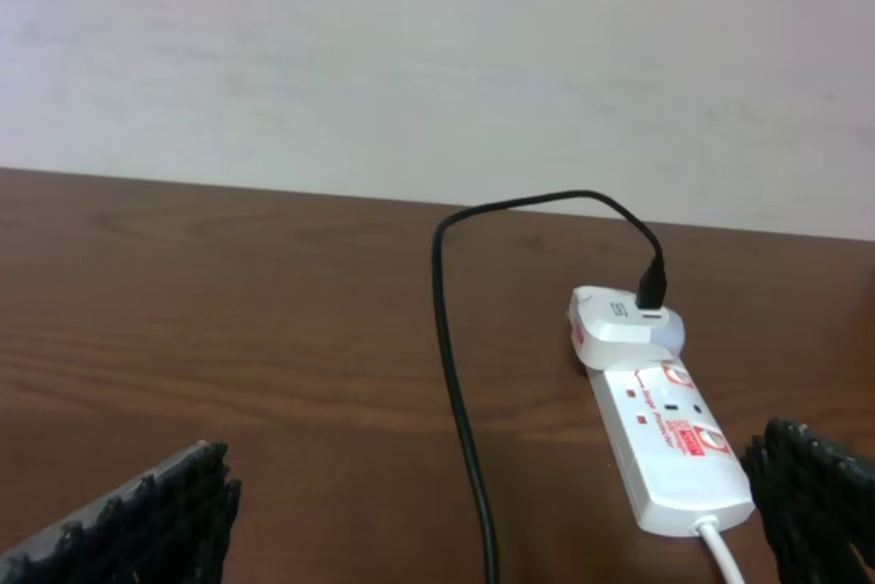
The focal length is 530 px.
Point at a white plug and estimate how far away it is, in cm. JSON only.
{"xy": [686, 483], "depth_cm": 26.9}
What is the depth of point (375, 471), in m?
0.286
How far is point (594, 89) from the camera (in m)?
0.560
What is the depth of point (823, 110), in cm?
57.7
